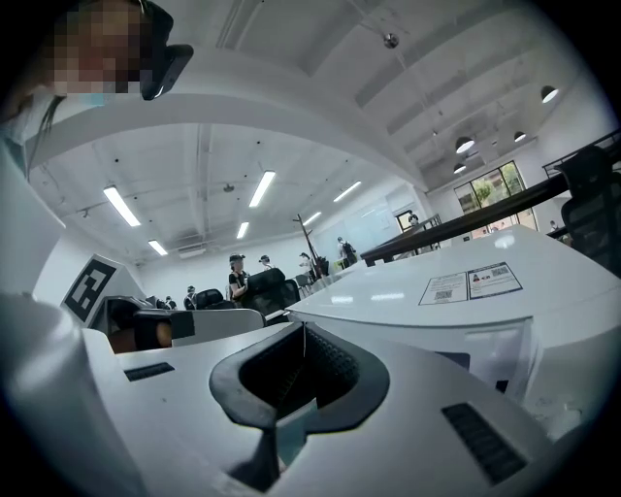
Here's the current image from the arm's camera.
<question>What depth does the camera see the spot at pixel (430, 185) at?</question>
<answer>377 cm</answer>
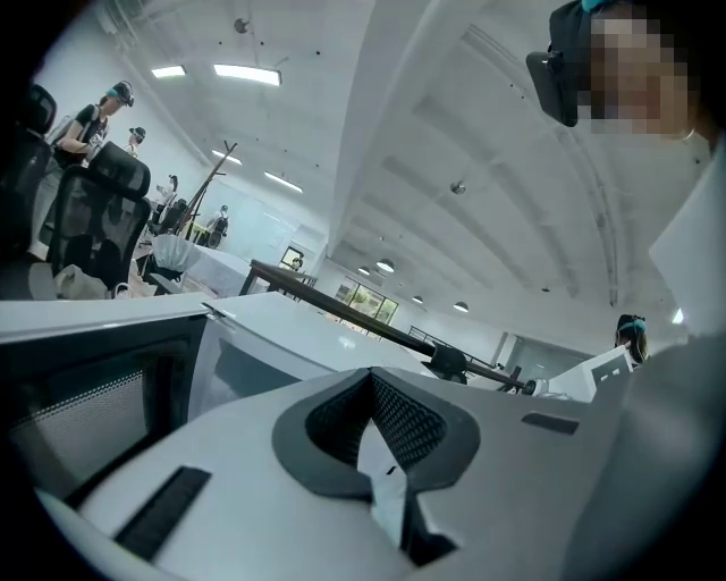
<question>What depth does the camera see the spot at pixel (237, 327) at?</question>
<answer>16 cm</answer>
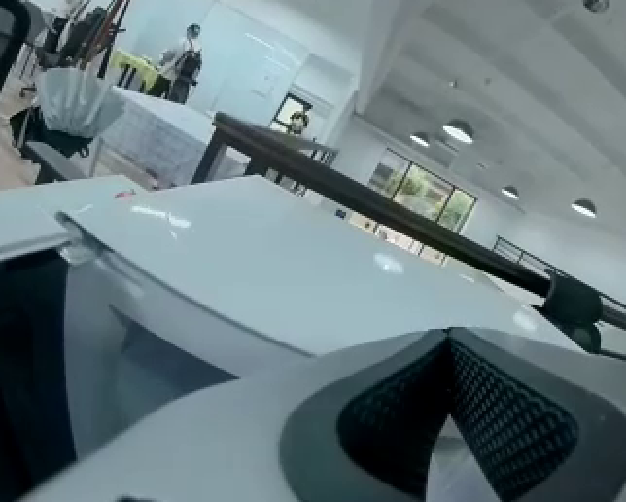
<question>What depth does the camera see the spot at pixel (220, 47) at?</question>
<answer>400 cm</answer>
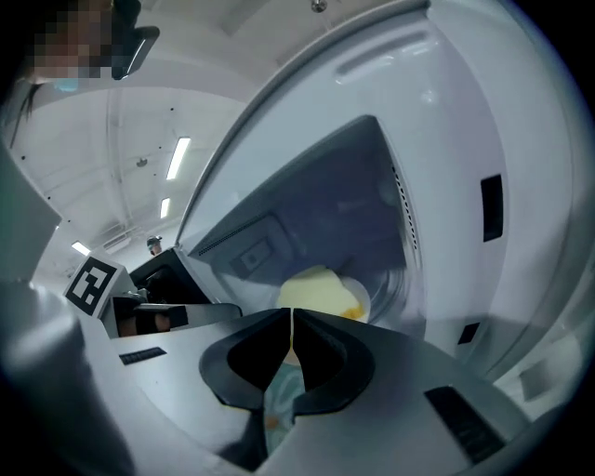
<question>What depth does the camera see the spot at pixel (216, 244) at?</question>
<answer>24 cm</answer>
